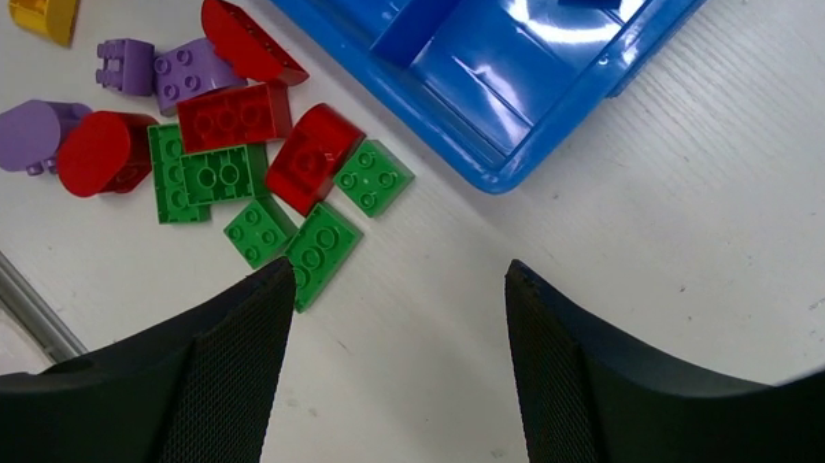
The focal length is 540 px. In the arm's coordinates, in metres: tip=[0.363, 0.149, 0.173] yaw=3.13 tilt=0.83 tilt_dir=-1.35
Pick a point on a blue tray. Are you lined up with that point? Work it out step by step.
Blue tray: pixel (492, 60)
Going straight down, the gripper lands at: (482, 217)
Gap right in the picture ~ 0.006 m
Gap up in the picture ~ 0.085 m
Picture right, in the arm's axes = (cos(yaw), sin(yaw)) = (cos(3.13), sin(3.13)) = (-1.000, 0.012)
Picture up, in the arm's axes = (-sin(yaw), cos(yaw)) = (-0.012, -1.000)
Move = gap right * picture right + gap up * picture up = 0.006 * (-1.000, 0.012) + 0.085 * (-0.012, -1.000) = (-0.007, -0.085) m
Goal = tip + move = (0.363, 0.149) + (-0.007, -0.085) = (0.356, 0.064) m
Length of the move = sqrt((-0.007)**2 + (-0.085)**2) = 0.085 m
Lined up (within 0.02 m)? 0.085 >= 0.02, so no
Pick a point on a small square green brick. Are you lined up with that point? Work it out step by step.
Small square green brick: pixel (261, 230)
Going straight down, the gripper lands at: (482, 217)
Gap right in the picture ~ -0.130 m
Gap up in the picture ~ -0.011 m
Picture right, in the arm's axes = (cos(yaw), sin(yaw)) = (cos(3.13), sin(3.13)) = (-1.000, 0.012)
Picture up, in the arm's axes = (-sin(yaw), cos(yaw)) = (-0.012, -1.000)
Move = gap right * picture right + gap up * picture up = -0.130 * (-1.000, 0.012) + (-0.011) * (-0.012, -1.000) = (0.130, 0.009) m
Goal = tip + move = (0.363, 0.149) + (0.130, 0.009) = (0.493, 0.158) m
Length of the move = sqrt(0.130**2 + 0.009**2) = 0.130 m
Lined up (within 0.02 m)? 0.130 >= 0.02, so no
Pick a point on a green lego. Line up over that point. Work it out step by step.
Green lego: pixel (373, 176)
Going straight down, the gripper lands at: (482, 217)
Gap right in the picture ~ -0.058 m
Gap up in the picture ~ 0.023 m
Picture right, in the arm's axes = (cos(yaw), sin(yaw)) = (cos(3.13), sin(3.13)) = (-1.000, 0.012)
Picture up, in the arm's axes = (-sin(yaw), cos(yaw)) = (-0.012, -1.000)
Move = gap right * picture right + gap up * picture up = -0.058 * (-1.000, 0.012) + 0.023 * (-0.012, -1.000) = (0.058, -0.024) m
Goal = tip + move = (0.363, 0.149) + (0.058, -0.024) = (0.421, 0.125) m
Length of the move = sqrt(0.058**2 + (-0.024)**2) = 0.063 m
Lined up to begin with (within 0.02 m)? 0.063 >= 0.02, so no
